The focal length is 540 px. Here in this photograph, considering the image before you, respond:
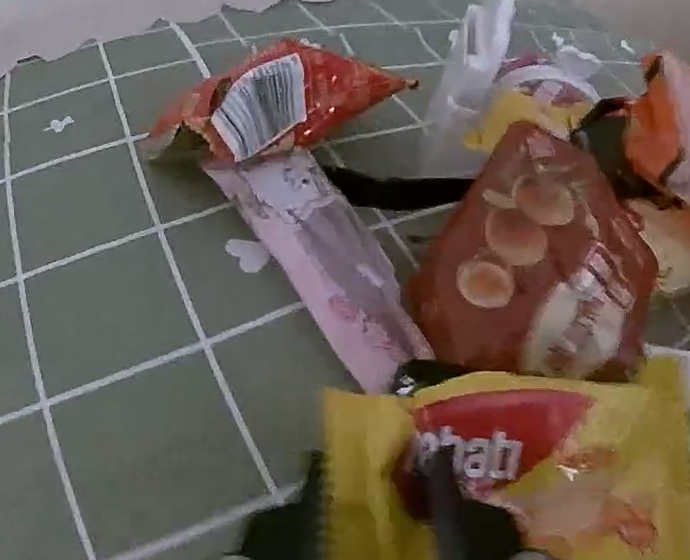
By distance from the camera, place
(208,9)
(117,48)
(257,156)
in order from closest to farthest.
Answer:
1. (257,156)
2. (117,48)
3. (208,9)

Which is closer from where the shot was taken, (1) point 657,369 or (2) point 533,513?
(2) point 533,513

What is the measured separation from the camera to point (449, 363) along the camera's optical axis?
0.145 meters

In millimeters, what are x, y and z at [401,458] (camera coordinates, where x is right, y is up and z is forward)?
(12, -38, 108)

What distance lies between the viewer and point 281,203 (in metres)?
0.159

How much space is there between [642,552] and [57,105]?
0.862ft

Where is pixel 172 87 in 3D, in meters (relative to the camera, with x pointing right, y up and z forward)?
(-0.075, 0.085, 0.214)

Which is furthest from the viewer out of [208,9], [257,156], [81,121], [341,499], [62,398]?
[208,9]

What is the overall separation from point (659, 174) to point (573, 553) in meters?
0.137

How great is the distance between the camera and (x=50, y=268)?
5.96 inches

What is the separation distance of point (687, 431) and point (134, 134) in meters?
0.217

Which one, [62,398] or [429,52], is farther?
[429,52]

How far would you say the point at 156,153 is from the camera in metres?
0.185

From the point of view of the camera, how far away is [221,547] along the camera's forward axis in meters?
0.114

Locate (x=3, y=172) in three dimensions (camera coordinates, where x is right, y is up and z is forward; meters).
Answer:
(-0.131, 0.045, 0.171)

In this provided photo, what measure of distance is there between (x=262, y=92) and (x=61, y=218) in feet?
0.263

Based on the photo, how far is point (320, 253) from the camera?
6.09 inches

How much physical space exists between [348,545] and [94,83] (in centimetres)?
21.3

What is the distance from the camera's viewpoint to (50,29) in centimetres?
22.4

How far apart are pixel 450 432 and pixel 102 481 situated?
8.7 cm

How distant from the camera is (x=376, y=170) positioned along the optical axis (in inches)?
8.02

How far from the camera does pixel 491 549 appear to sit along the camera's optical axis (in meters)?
0.077

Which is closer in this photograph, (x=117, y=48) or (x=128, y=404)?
(x=128, y=404)
